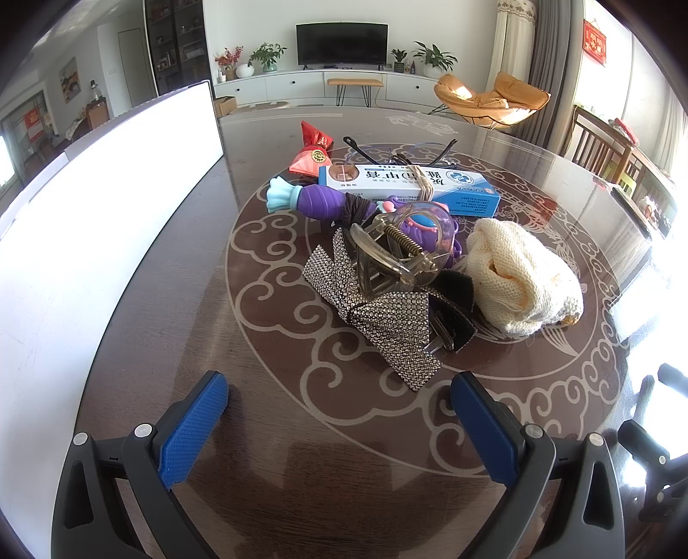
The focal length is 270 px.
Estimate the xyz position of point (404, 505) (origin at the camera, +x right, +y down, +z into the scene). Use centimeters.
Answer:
(2.8, 8.6, 8.3)

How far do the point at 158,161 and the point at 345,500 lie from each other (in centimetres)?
25.8

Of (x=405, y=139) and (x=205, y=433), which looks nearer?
(x=205, y=433)

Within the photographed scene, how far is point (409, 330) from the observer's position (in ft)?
0.33

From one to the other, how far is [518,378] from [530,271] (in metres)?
0.06

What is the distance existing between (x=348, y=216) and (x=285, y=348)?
8.6 centimetres

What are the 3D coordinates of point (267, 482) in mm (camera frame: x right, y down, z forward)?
(-29, 77, 89)

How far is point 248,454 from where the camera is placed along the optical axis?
96mm

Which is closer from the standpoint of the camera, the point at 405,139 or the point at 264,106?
the point at 405,139

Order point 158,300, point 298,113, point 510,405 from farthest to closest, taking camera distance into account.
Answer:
point 298,113
point 158,300
point 510,405

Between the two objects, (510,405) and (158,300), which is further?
(158,300)

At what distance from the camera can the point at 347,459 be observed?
0.10 m

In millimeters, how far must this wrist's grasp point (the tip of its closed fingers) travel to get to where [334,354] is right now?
10

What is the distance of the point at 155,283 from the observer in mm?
153

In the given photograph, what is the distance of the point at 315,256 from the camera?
145 millimetres

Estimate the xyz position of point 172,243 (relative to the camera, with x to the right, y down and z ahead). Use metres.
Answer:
(-0.130, -0.044, 0.177)

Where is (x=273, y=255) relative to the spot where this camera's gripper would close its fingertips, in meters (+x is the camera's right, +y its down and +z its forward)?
(-0.040, -0.063, 0.034)

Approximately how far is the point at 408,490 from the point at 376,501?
1.4cm

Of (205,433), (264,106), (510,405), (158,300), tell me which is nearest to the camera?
(205,433)

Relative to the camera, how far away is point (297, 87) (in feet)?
6.51

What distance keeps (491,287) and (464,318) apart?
0.02 m

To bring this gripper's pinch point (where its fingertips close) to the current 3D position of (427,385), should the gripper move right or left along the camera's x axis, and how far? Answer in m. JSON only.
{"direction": "right", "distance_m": 0.043}

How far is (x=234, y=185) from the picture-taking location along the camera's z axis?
0.22 metres

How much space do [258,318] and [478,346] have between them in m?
0.12

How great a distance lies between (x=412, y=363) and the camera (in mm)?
109

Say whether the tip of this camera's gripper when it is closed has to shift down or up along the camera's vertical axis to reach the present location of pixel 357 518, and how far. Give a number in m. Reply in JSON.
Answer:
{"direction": "down", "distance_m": 0.055}

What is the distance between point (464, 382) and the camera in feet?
0.32
